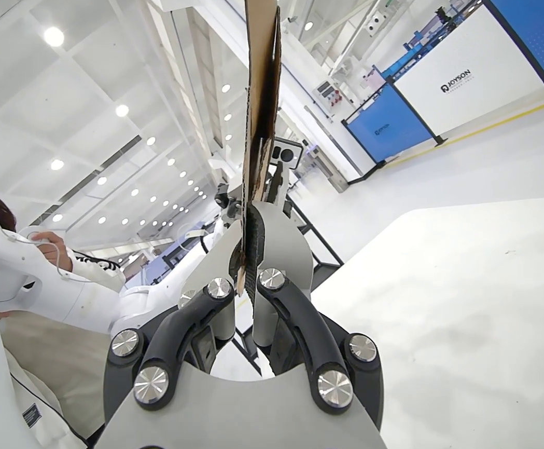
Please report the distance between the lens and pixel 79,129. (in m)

around 3.52 m

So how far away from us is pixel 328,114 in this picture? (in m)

around 3.98 m

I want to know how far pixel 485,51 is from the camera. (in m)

around 2.22 m

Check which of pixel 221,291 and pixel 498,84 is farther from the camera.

pixel 498,84

